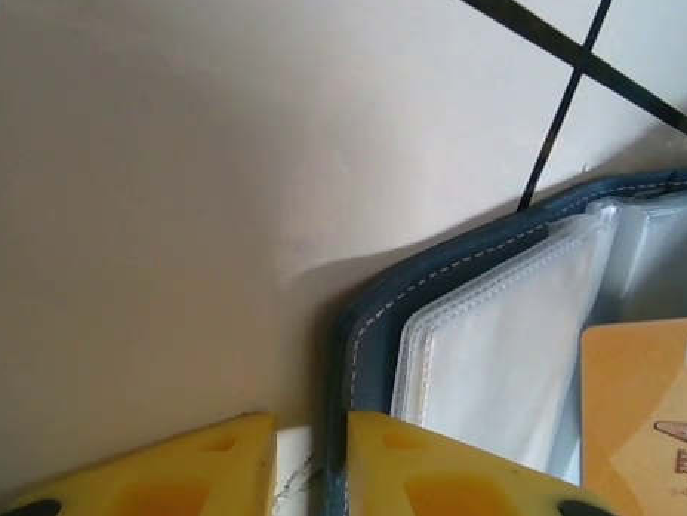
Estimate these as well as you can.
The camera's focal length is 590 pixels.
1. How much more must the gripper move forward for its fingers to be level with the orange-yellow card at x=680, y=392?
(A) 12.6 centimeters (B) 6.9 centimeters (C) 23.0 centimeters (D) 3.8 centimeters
D
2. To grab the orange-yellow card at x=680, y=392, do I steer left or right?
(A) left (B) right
B
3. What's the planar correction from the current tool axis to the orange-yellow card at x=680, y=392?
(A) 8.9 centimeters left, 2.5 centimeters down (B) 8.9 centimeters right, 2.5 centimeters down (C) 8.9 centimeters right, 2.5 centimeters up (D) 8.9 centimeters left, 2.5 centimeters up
B
